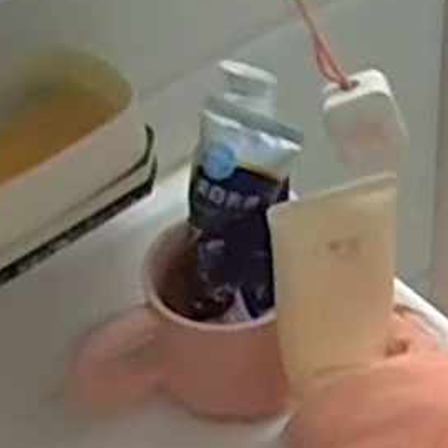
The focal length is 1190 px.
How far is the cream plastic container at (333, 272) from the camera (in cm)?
55.1
